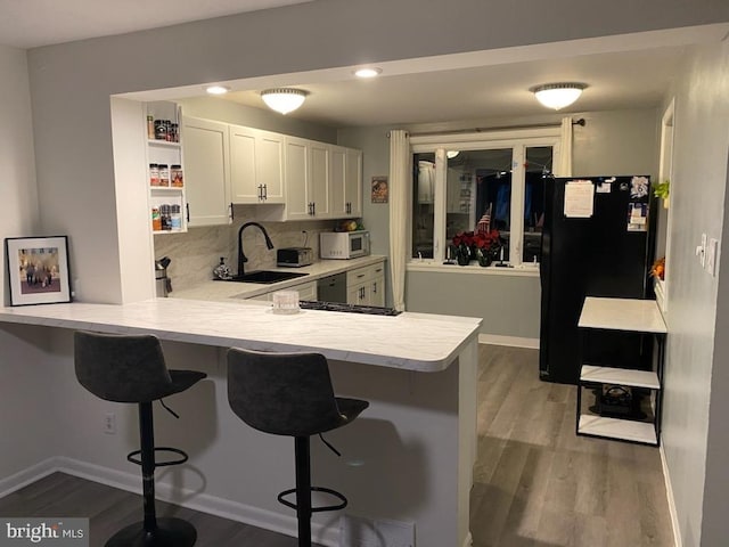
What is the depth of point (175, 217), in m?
3.465
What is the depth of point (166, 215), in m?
3.383
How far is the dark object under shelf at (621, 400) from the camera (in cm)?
380.7
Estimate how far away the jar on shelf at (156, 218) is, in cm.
330.9
